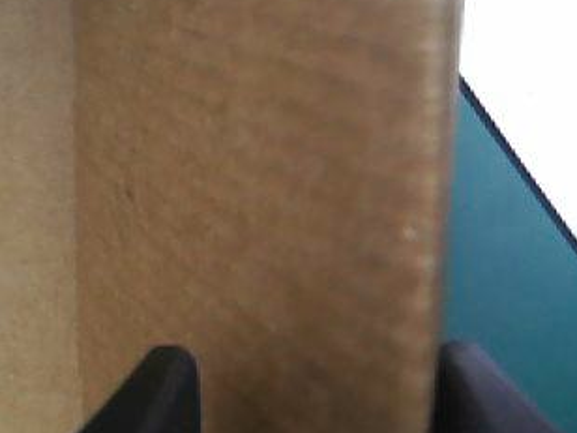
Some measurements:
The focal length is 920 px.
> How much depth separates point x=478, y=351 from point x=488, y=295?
15.5 cm
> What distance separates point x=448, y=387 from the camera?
10.8 cm
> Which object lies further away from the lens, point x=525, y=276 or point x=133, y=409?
Point x=525, y=276
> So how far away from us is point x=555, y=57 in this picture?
27.1 cm
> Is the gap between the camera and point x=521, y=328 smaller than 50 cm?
Yes
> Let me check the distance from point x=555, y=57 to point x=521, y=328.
8.0 cm
